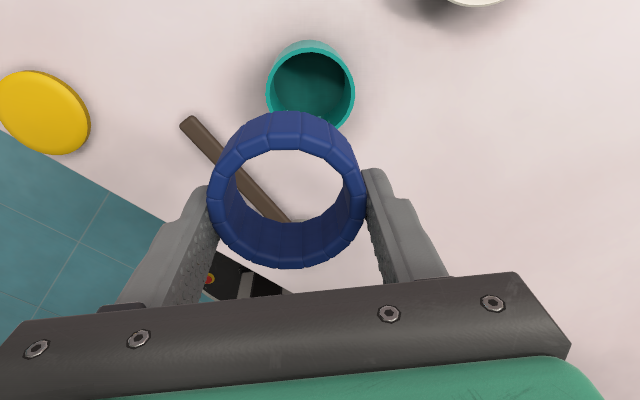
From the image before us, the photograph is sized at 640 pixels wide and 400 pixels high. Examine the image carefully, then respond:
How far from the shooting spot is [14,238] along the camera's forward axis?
53.94 inches

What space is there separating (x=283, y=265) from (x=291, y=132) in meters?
0.061

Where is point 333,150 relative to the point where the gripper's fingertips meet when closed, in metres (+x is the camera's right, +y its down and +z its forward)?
(0.018, -0.016, -0.034)

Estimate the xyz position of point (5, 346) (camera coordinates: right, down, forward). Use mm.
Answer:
(-65, 30, 73)

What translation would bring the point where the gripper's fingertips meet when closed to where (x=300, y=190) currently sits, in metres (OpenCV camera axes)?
(-0.006, -0.007, 0.190)

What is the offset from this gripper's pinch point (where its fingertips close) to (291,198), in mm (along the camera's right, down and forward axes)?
(-15, 1, 194)

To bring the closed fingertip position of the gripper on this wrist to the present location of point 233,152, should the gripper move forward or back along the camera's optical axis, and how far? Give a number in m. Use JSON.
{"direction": "back", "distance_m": 0.036}

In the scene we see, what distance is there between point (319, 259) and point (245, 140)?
61 mm

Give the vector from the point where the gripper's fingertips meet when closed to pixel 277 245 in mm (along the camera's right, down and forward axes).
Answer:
(-6, 23, -3)

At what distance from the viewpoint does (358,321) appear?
70mm

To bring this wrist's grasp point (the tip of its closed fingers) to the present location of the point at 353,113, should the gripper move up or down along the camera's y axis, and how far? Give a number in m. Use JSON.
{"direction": "up", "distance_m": 0.075}

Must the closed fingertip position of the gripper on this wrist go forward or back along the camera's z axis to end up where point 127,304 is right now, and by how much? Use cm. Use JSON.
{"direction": "back", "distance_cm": 7.1}

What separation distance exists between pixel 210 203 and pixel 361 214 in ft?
0.197

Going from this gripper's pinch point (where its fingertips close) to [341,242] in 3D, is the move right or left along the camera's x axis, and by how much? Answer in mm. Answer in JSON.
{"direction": "right", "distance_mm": 22}

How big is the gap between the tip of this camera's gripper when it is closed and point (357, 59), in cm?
17.9

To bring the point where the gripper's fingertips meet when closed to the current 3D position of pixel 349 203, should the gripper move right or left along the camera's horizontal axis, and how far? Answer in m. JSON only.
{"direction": "right", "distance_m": 0.025}

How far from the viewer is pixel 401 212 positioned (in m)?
0.124

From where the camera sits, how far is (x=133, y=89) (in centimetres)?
29.8

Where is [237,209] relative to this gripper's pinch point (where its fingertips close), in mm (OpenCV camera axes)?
(-24, 6, -5)

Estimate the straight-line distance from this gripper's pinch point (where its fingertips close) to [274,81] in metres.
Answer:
0.166
